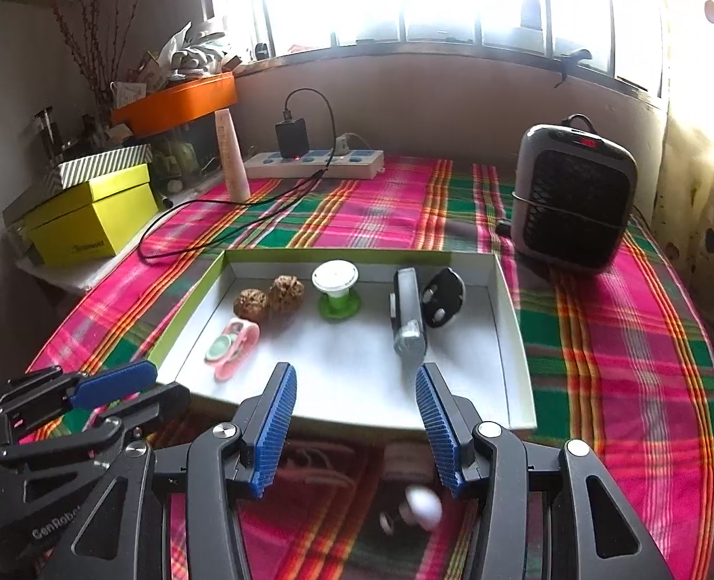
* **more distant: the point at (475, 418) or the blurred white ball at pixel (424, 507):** The blurred white ball at pixel (424, 507).
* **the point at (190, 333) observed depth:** 22.4 cm.
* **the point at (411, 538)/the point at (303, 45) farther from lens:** The point at (303, 45).
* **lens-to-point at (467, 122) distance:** 48.8 cm.
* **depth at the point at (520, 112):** 43.9 cm.
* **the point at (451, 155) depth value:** 53.4 cm.
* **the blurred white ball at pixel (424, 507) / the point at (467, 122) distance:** 57.9 cm.
